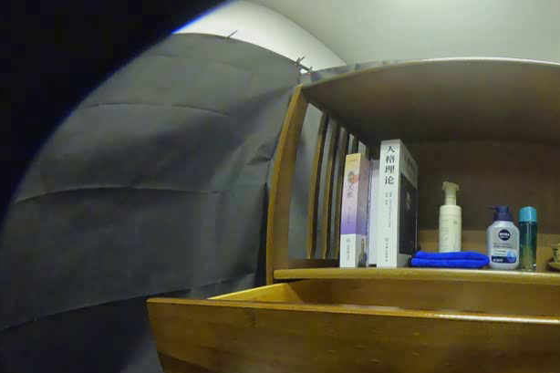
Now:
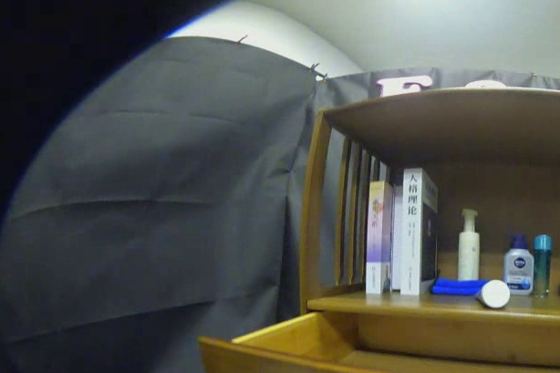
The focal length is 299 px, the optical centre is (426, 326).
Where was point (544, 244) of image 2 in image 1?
[529, 217]
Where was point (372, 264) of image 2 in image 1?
[346, 237]
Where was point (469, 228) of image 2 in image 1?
[450, 201]
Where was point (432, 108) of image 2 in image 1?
[409, 80]
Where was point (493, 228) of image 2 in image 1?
[477, 207]
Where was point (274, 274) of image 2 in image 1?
[251, 262]
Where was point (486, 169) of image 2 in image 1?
[467, 146]
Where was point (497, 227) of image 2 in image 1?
[481, 206]
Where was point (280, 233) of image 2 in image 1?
[258, 220]
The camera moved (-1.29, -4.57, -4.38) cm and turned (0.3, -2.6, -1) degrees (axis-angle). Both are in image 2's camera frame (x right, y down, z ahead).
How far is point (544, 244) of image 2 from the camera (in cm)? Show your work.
Same point in image 1: (529, 217)
Lens distortion: too large to triangulate
Depth by eye ~ 54.9 cm
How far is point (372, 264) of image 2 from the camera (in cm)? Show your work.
Same point in image 1: (346, 237)
Lens distortion: too large to triangulate
Depth by eye ~ 52.3 cm
